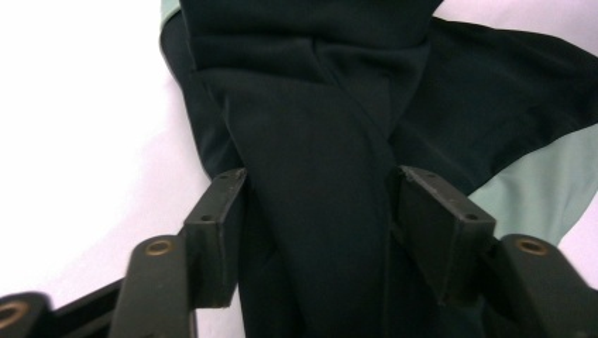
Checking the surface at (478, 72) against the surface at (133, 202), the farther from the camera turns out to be the surface at (478, 72).
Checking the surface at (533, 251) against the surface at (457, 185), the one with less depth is the surface at (533, 251).
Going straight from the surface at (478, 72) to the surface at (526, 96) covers 3.7 centimetres.
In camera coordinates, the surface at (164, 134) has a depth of 19.7 centimetres.
